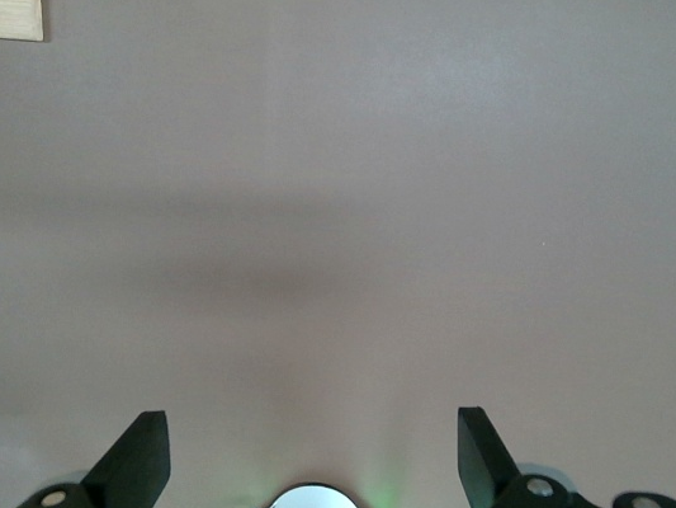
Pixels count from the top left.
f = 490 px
From the lens, point x=320, y=287 is about 668 millimeters away.
The distance from the camera to point x=184, y=320 comes out to 692 millimeters.
Along the camera's viewing axis, point x=428, y=167 is 618 millimeters out.
The Euclidean distance from point x=320, y=287 to point x=584, y=239 measures 352 millimeters.
The distance between the lens and point x=584, y=239 is 631 millimeters.
In camera coordinates, point x=272, y=344 has a depth of 694 millimeters.
The depth of point x=667, y=332 is 656 millimeters.
